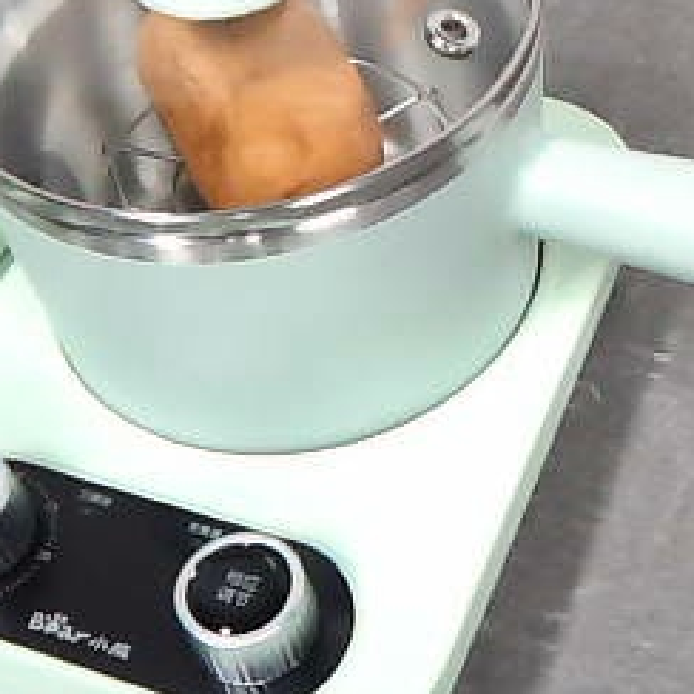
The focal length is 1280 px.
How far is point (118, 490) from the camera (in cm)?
35.8
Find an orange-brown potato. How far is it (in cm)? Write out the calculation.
Location: (263, 106)
Opposite edges: (166, 125), (347, 64)
Apparent size = √((347 − 166)² + (125 − 64)²) = 191 px
Real size ≈ 5.3 cm
Depth = focal length × real size ÷ apparent size = 1280 × 5.3 ÷ 191 = 35.5 cm
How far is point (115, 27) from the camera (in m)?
0.378
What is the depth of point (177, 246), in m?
0.296
